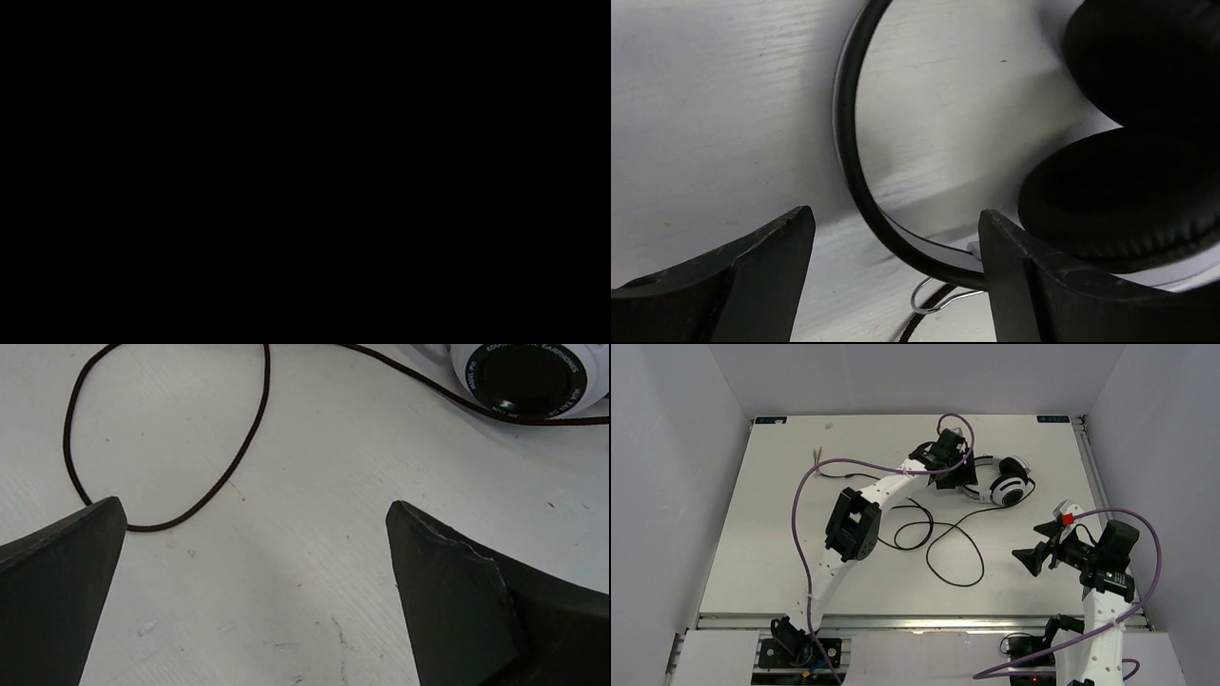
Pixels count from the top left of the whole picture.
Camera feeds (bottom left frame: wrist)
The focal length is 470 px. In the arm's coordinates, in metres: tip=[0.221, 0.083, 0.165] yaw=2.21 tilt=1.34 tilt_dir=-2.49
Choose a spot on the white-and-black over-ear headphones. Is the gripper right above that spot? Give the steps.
White-and-black over-ear headphones: pixel (541, 347)
Spot straight below the gripper: (270, 593)
Error right in the picture ≈ 0.150 m
Error up in the picture ≈ 0.118 m
Picture right, in the arm's axes = (cos(yaw), sin(yaw)) = (cos(2.21), sin(2.21)) = (-0.597, 0.803)
Picture up, in the arm's axes = (-sin(yaw), cos(yaw)) = (-0.803, -0.597)
Move = error right · picture right + error up · picture up = 0.150 · (-0.597, 0.803) + 0.118 · (-0.803, -0.597) = (-0.184, 0.050) m
Goal = tip + move = (0.221, 0.083) + (-0.184, 0.050) = (0.037, 0.133) m
Distance to move = √((-0.184)² + 0.050²) = 0.191 m
Lined up (within 0.02 m)? 0.191 ≥ 0.02, so no
